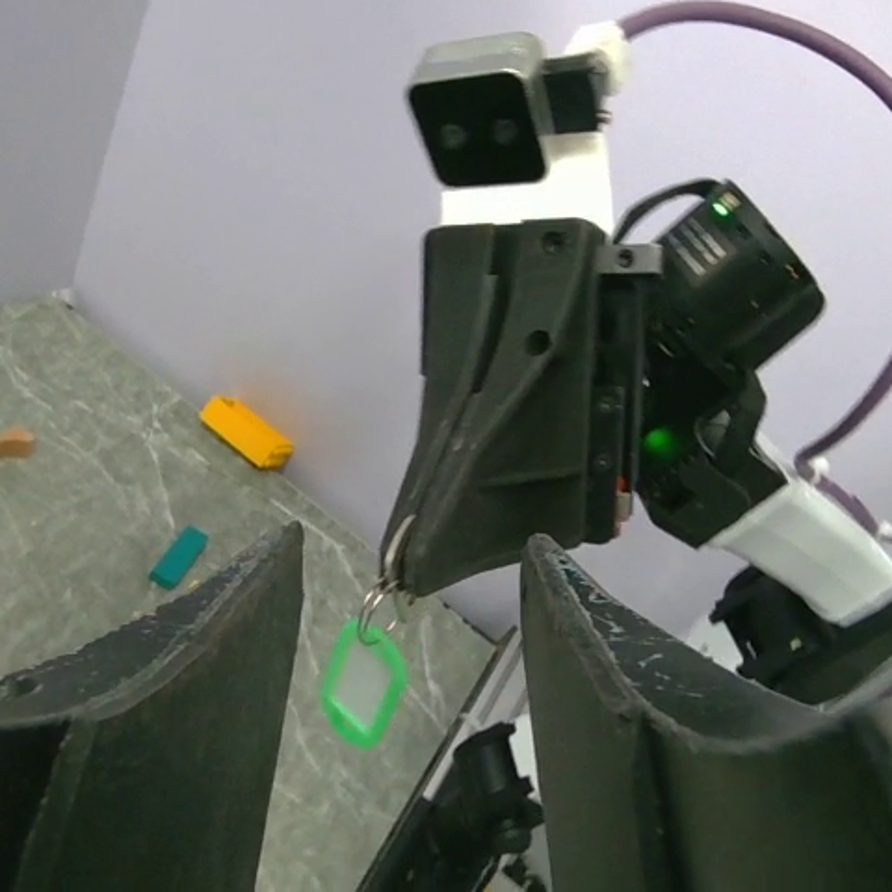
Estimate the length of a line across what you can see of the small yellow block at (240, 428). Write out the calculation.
True size ≈ 11.2 cm
Opposite edges: (208, 403), (283, 461)
Size in the image = √((283 − 208)² + (461 − 403)²) = 95 px
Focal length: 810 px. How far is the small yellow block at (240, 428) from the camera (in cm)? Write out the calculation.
Distance from the camera = focal length × true size / size in the image = 810 × 11.2 / 95 = 95.5 cm
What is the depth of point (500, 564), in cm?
22.7
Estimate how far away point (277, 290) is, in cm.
91.0
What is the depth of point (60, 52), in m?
0.78
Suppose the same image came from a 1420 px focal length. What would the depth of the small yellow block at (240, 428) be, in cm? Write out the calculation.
Distance from the camera = focal length × true size / size in the image = 1420 × 11.2 / 95 = 167.4 cm
